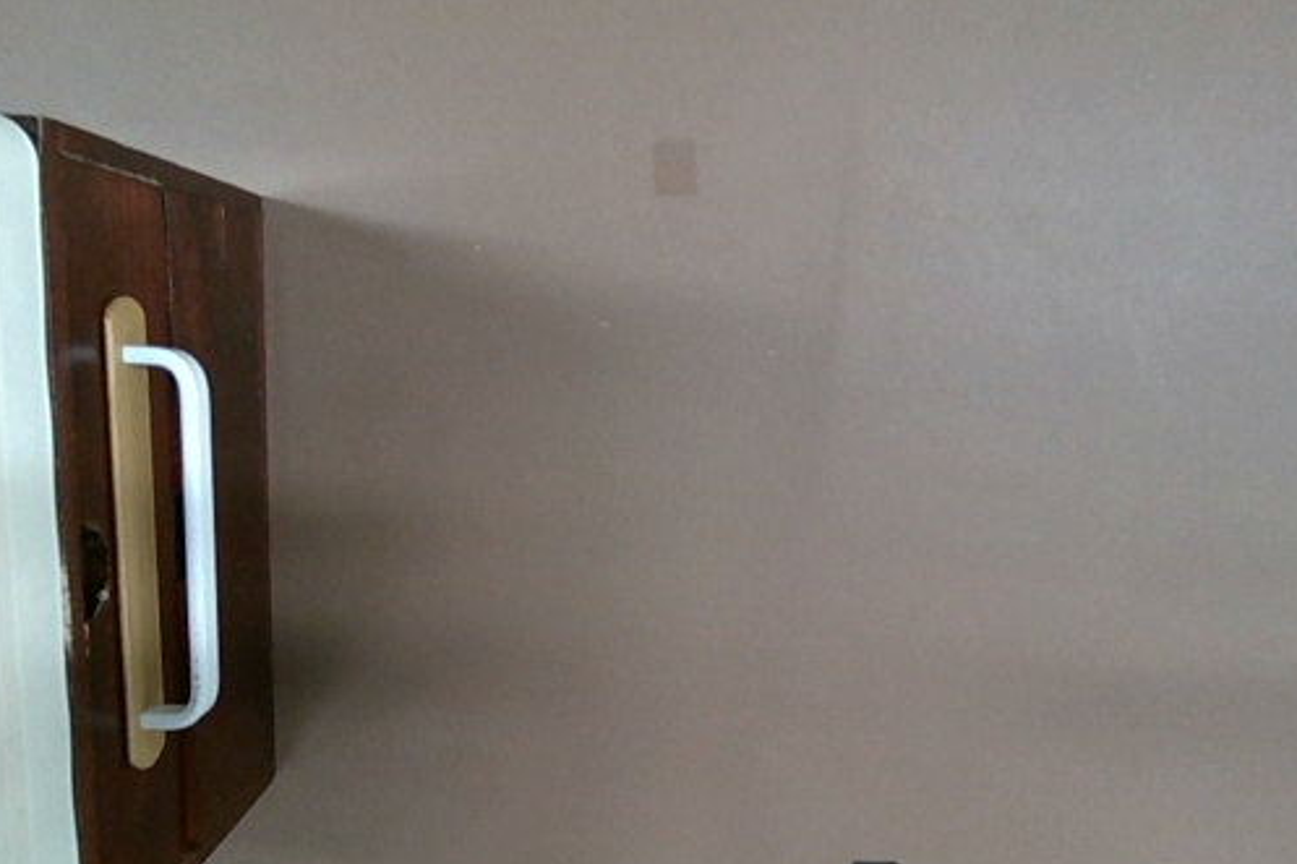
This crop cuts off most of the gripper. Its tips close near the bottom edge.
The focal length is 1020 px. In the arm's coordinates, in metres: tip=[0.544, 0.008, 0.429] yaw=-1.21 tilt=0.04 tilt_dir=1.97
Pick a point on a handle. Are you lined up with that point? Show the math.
Handle: pixel (199, 539)
Where the gripper would land: (622, 478)
Gap right in the image ~ -0.181 m
Gap up in the image ~ -0.004 m
Image right, in the arm's axes = (cos(yaw), sin(yaw)) = (cos(-1.21), sin(-1.21)) = (0.353, -0.936)
Image up, in the arm's axes = (-sin(yaw), cos(yaw)) = (0.936, 0.353)
Move = gap right * image right + gap up * image up = -0.181 * (0.353, -0.936) + (-0.004) * (0.936, 0.353) = (-0.068, 0.168) m
Target = tip + move = (0.544, 0.008) + (-0.068, 0.168) = (0.476, 0.176) m
Distance to move = sqrt((-0.068)**2 + 0.168**2) = 0.181 m
Lined up (within 0.02 m)? 0.181 >= 0.02, so no
